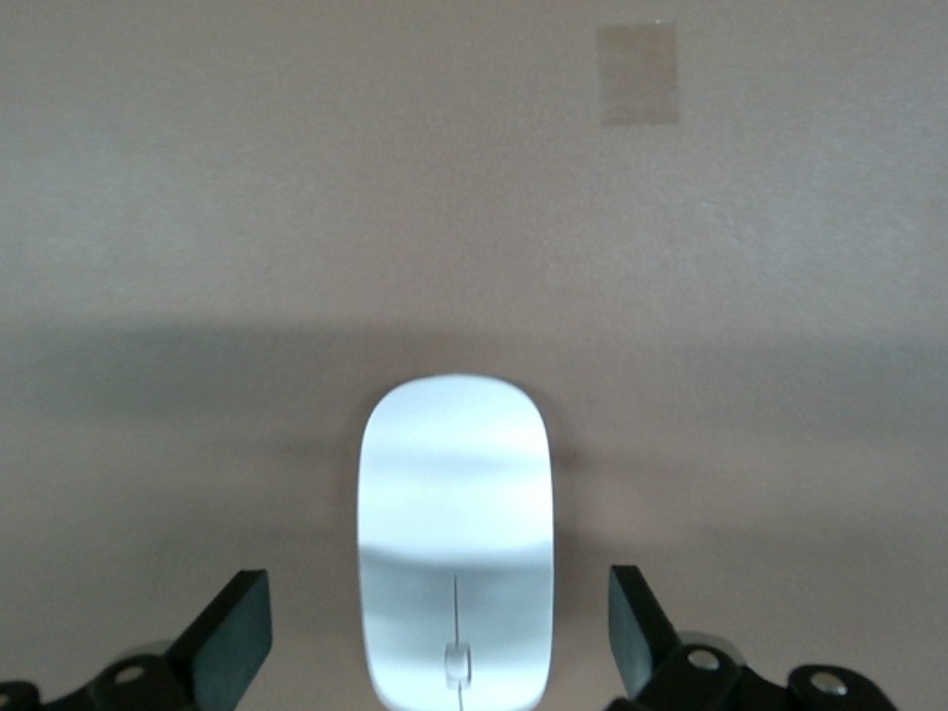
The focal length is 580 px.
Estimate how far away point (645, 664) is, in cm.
11.6
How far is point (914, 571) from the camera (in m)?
0.181
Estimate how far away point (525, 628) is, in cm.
17.5
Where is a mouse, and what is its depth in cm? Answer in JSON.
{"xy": [455, 474], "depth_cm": 17.4}
